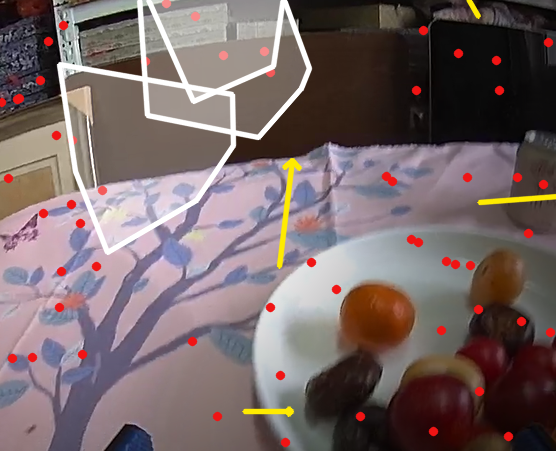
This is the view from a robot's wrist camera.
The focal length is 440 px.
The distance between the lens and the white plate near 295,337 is 10.0 inches.
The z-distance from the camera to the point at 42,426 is 9.0 inches.
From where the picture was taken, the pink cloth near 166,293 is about 13.5 inches away.
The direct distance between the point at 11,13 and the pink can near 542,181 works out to 57.6 inches.
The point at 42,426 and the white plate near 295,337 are 6.8 inches apart.
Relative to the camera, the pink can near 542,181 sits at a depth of 14.4 inches.
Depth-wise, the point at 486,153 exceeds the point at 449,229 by 9.4 inches.
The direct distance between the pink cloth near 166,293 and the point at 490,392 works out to 9.8 inches.
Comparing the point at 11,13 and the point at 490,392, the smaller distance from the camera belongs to the point at 490,392.
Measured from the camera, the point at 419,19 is 45.6 inches away.
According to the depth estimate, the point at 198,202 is 19.1 inches from the camera.
